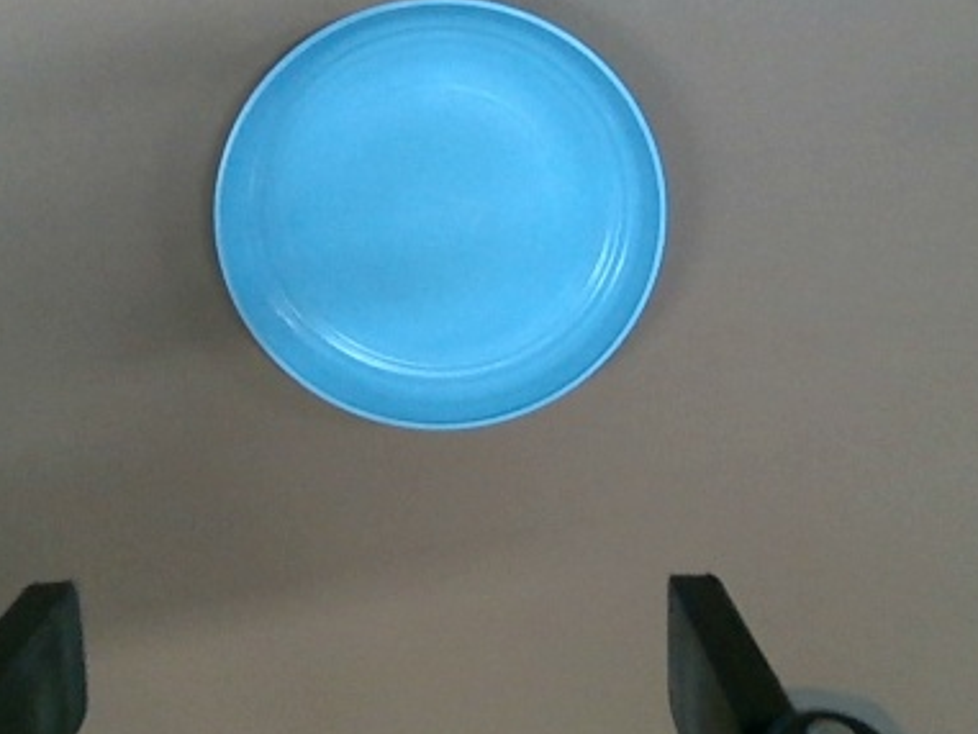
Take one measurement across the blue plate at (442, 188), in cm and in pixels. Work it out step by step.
True size ~ 19.5 cm
Edges: (216, 213), (663, 213)
Size in pixels = 663 - 216 = 447 px
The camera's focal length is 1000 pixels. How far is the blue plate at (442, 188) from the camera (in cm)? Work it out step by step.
Depth = focal length * true size / size in pixels = 1000 * 19.5 / 447 = 43.6 cm
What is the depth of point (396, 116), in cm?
44.0
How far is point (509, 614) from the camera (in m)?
0.522
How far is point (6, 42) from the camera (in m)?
0.432
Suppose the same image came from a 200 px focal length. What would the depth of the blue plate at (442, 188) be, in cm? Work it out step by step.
Depth = focal length * true size / size in pixels = 200 * 19.5 / 447 = 8.7 cm
